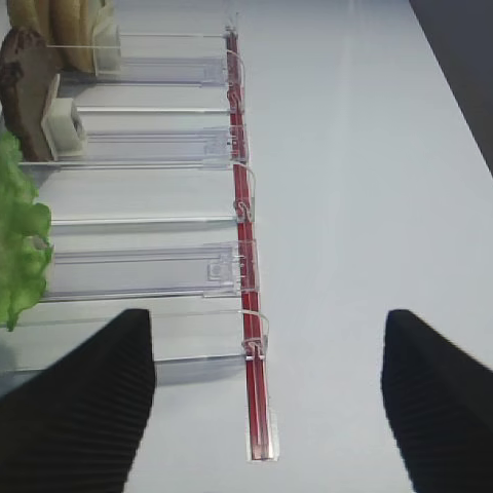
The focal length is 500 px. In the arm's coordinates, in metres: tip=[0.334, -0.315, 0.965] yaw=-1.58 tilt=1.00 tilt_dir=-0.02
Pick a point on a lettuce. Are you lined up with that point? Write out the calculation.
Lettuce: pixel (19, 251)
Going straight down, the gripper lands at: (259, 488)
Error right in the picture ≈ -0.118 m
Error up in the picture ≈ 0.091 m
Picture right, in the arm's axes = (cos(yaw), sin(yaw)) = (cos(-1.58), sin(-1.58)) = (-0.009, -1.000)
Picture up, in the arm's axes = (-sin(yaw), cos(yaw)) = (1.000, -0.009)
Move = error right × picture right + error up × picture up = -0.118 × (-0.009, -1.000) + 0.091 × (1.000, -0.009) = (0.092, 0.117) m
Target = tip + move = (0.334, -0.315) + (0.092, 0.117) = (0.426, -0.198) m
Length of the move = √(0.092² + 0.117²) = 0.149 m
Lined up (within 0.02 m)? 0.149 ≥ 0.02, so no
